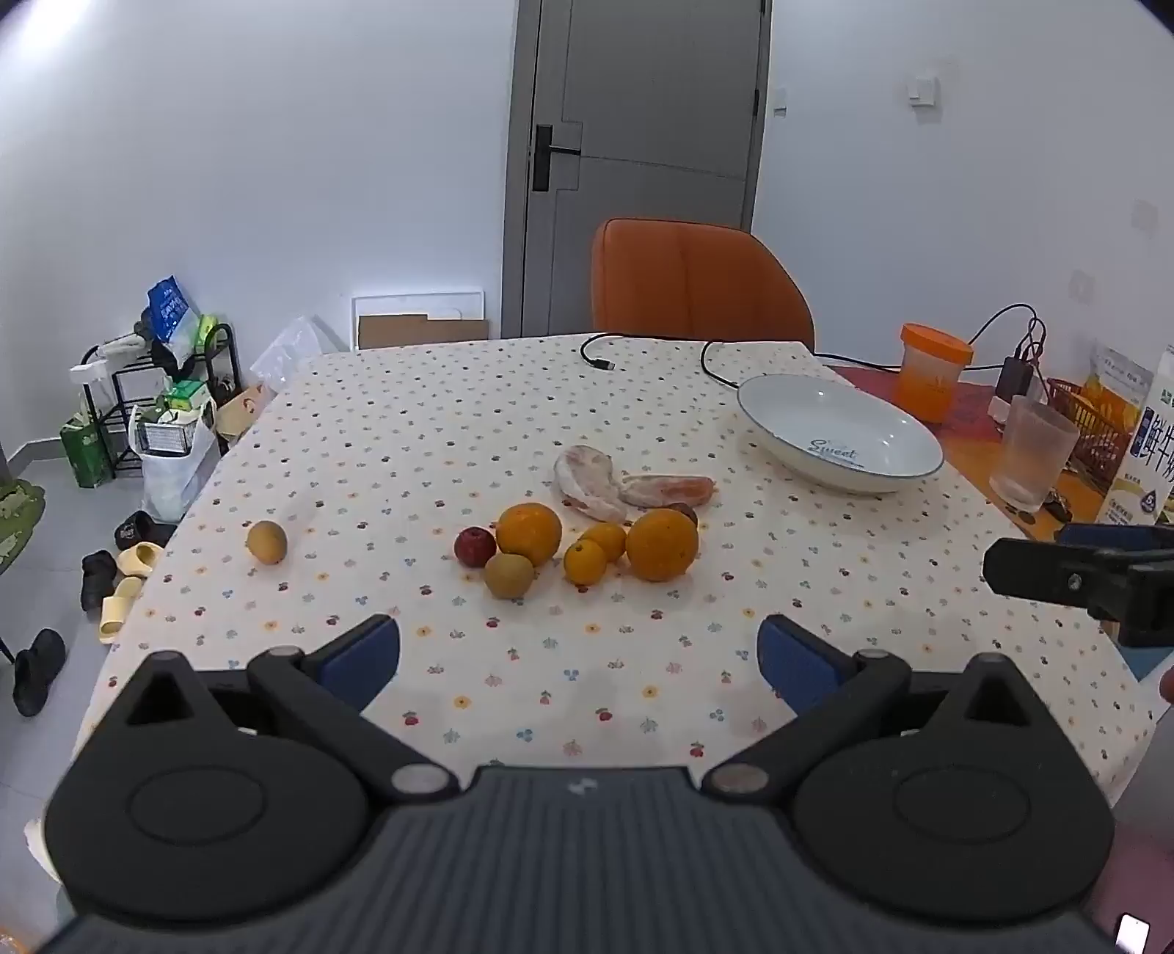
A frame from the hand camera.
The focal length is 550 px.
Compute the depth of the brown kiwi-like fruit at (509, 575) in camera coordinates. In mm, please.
298 mm.

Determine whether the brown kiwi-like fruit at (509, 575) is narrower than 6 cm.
Yes.

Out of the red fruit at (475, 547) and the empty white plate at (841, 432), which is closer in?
The red fruit.

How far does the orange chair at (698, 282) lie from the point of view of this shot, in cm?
90.6 cm.

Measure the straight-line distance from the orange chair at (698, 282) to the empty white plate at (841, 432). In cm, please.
49.5 cm.

